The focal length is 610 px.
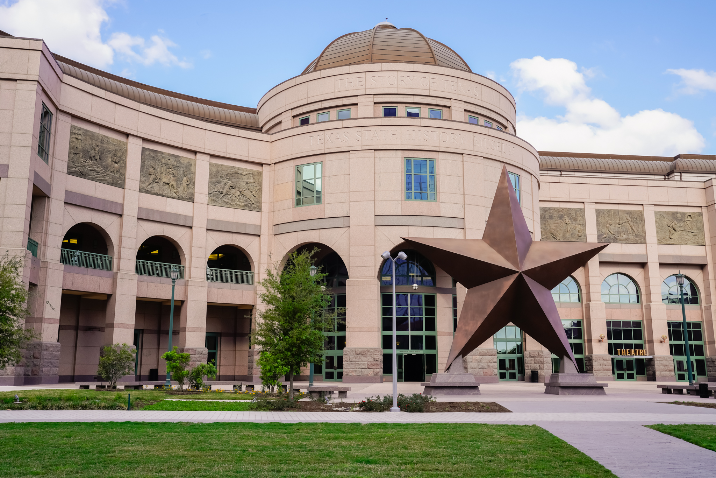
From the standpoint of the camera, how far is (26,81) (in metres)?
29.0

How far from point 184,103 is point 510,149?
2512 cm

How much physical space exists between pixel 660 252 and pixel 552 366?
13308 mm

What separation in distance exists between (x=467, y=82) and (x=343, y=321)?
1917cm

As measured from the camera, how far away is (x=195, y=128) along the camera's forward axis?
3947 cm

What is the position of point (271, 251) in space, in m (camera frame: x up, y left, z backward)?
(-0.83, 5.65, -39.91)

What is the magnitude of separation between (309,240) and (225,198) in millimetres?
6315

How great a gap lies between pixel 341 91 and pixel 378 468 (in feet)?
118

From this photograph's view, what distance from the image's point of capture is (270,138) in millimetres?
42219

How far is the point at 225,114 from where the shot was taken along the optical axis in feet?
159

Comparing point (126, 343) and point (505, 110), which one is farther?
point (505, 110)

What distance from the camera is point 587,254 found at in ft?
87.7

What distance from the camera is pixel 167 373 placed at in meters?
30.2

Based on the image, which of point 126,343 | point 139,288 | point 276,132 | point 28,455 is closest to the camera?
point 28,455

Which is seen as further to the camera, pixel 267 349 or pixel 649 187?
pixel 649 187

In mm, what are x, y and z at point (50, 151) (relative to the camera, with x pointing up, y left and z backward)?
(4519, 15930, -31656)

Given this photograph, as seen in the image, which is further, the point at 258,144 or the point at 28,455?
the point at 258,144

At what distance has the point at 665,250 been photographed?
48.7 m

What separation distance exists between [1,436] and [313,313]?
12.6 metres

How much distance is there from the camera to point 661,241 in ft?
161

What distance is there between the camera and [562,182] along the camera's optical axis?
4869 cm

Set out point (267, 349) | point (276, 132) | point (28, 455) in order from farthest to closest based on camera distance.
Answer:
point (276, 132)
point (267, 349)
point (28, 455)

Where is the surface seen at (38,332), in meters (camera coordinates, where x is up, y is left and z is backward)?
(-4.49, 15.27, -29.25)
